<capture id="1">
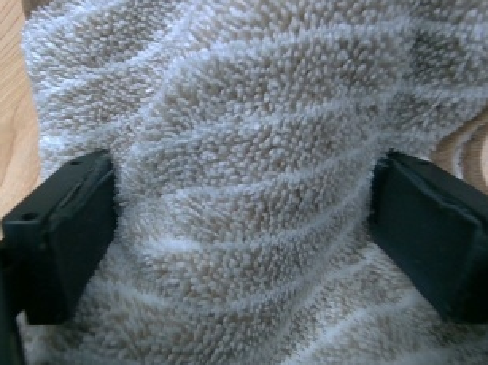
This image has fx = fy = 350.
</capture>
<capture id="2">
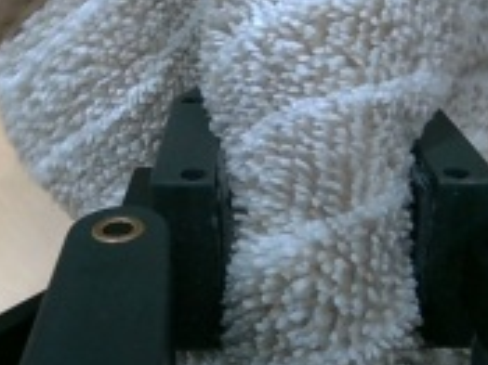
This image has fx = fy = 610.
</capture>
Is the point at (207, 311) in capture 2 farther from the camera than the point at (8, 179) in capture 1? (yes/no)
no
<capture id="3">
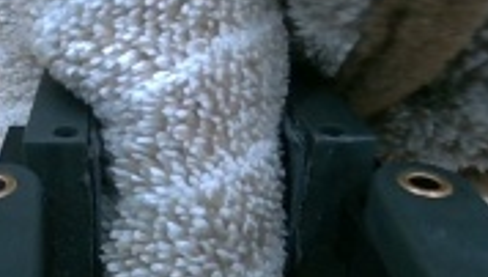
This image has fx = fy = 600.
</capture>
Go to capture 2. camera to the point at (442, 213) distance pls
80 mm
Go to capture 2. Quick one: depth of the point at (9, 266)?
156 mm
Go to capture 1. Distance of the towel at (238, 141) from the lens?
78 mm
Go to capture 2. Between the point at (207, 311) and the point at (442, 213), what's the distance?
34 mm
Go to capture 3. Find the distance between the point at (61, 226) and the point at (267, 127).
32 mm
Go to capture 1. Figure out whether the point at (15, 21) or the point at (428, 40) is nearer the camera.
the point at (428, 40)
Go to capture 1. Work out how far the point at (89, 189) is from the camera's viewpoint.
78 mm
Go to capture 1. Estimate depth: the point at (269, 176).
80 mm
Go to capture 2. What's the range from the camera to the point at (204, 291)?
84 mm
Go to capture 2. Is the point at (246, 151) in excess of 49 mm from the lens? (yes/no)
yes
